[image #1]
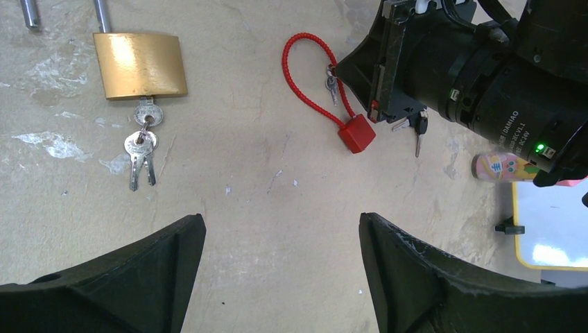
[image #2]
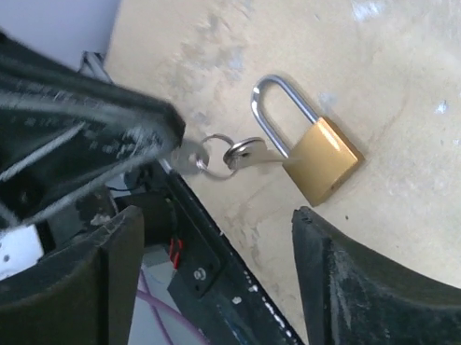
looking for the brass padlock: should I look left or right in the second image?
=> Right
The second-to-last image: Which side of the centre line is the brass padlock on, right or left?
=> Left
